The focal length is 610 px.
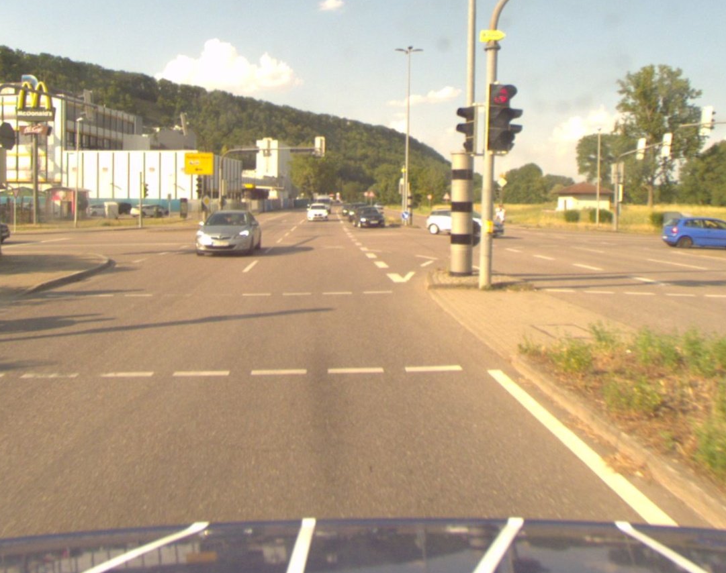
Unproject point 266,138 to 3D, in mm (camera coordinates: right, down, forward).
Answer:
(-7017, -10570, 42162)

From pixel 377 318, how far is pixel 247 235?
1070cm

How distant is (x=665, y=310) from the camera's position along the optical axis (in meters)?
10.3

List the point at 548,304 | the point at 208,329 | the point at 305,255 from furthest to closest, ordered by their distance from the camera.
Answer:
the point at 305,255
the point at 548,304
the point at 208,329

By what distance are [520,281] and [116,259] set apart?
12.7m

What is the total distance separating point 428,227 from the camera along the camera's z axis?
3334 centimetres

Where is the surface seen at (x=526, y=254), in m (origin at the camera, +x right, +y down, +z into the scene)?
(5.37, -1.16, 21.16)

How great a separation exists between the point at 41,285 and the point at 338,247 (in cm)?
1319

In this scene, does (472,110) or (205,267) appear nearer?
(472,110)

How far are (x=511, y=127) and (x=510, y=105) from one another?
1.19 feet

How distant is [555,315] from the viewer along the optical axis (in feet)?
30.3

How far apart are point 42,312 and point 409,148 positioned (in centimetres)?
3430

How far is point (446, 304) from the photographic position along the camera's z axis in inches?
398

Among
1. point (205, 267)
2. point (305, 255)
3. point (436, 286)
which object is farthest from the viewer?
point (305, 255)

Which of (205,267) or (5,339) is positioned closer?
(5,339)

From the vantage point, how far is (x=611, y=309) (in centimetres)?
1015

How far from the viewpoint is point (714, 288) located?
539 inches

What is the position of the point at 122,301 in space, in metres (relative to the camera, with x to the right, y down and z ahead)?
(-4.39, 0.26, 10.79)

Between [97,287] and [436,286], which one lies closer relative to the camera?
[436,286]

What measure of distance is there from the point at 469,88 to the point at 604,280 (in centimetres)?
552

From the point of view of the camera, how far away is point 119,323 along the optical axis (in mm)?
8792

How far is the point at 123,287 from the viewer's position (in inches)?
491

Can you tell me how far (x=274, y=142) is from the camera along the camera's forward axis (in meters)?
42.3
